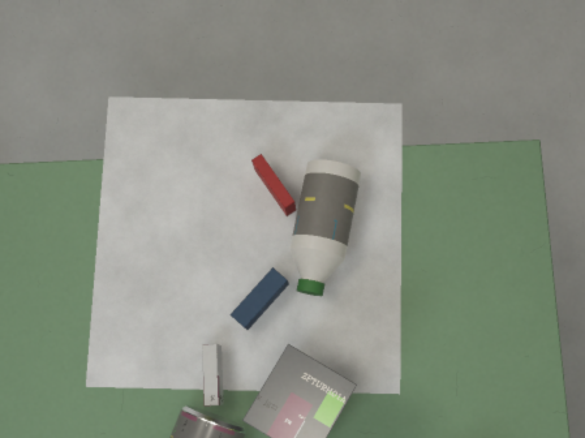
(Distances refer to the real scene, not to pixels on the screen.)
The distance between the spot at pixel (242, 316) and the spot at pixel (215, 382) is 77 mm.
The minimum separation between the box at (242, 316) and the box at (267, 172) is 66 mm.
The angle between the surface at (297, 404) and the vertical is 90°.
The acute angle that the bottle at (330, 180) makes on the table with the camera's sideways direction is 79°.
